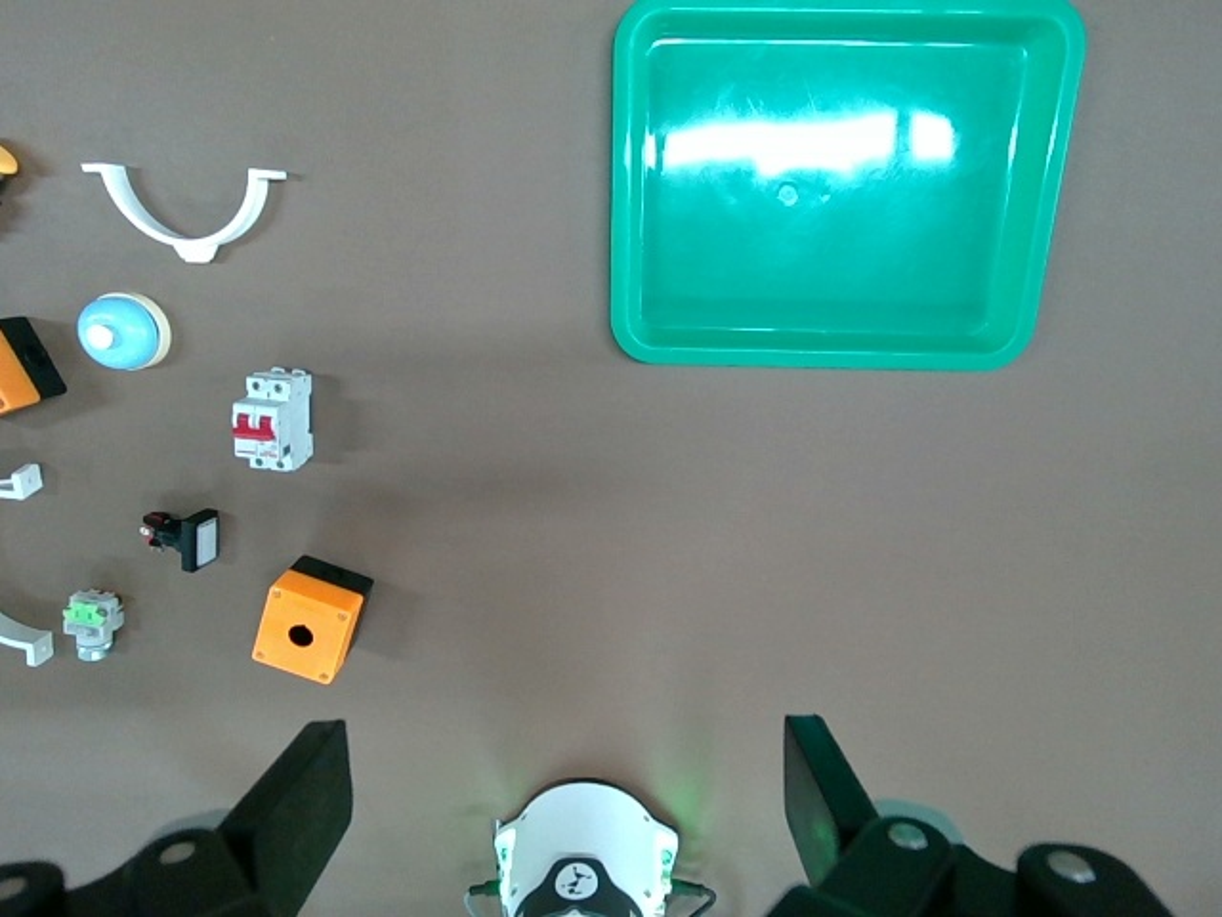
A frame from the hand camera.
- Would a line sliding down from the top of the photo reach the white breaker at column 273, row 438 before the white curved bracket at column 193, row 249?
- No.
- In a left-right mirrored copy of this photo, which side shows the white curved bracket, right or left?
- Right.
